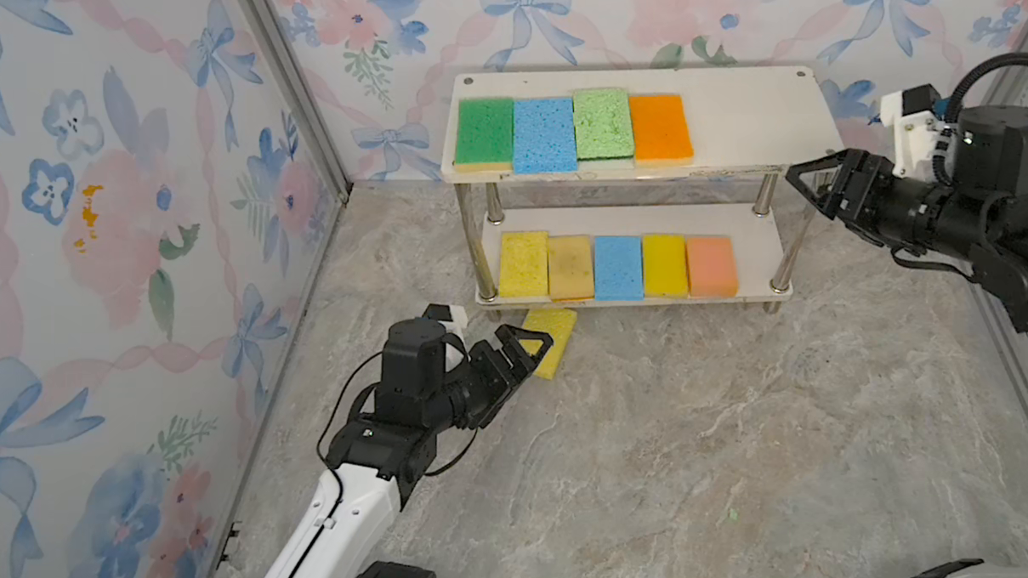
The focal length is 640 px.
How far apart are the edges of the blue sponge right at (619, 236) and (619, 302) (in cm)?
11.7
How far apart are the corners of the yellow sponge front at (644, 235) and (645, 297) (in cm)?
11.4
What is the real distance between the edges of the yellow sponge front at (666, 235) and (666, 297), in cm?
11.1
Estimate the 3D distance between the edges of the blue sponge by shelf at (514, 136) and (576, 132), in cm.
7.7
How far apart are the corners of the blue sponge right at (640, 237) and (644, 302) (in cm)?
11.7
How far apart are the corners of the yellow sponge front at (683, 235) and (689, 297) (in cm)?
10.9
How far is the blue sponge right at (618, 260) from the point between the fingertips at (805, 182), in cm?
41.2
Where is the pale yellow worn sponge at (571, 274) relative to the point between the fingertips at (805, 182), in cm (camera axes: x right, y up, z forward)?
-26.4, -10.9, 32.8
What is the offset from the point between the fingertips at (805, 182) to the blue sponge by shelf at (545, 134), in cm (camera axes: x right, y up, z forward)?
-28.4, 7.1, 11.8
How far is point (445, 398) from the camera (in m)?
0.672
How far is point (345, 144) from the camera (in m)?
1.193
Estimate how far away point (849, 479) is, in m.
0.880
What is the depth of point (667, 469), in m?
0.888
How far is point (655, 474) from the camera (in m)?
0.882
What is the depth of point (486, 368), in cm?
71.6
